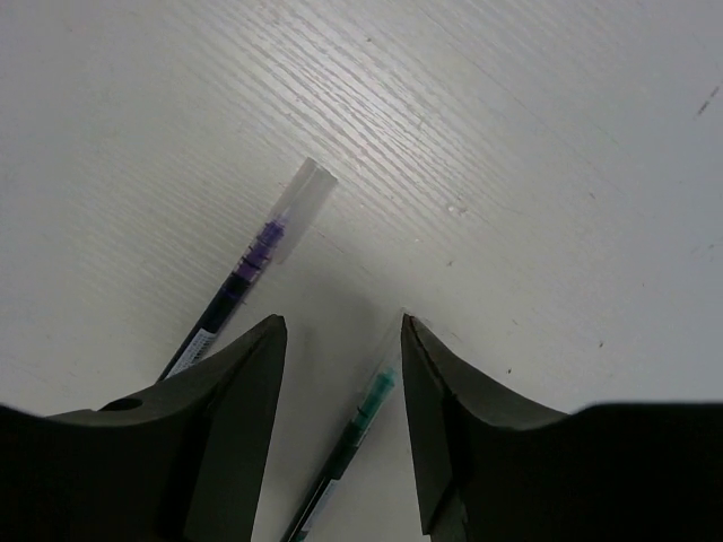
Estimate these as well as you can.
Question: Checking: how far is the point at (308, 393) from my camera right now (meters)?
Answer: Around 0.200 meters

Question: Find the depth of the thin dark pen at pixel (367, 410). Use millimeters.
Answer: Around 201 millimeters

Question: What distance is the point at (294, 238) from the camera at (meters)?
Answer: Around 0.188 meters

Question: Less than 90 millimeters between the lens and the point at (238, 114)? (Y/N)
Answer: N

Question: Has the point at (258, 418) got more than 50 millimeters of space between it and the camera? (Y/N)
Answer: Y

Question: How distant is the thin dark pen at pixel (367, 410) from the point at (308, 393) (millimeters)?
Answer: Around 28 millimeters

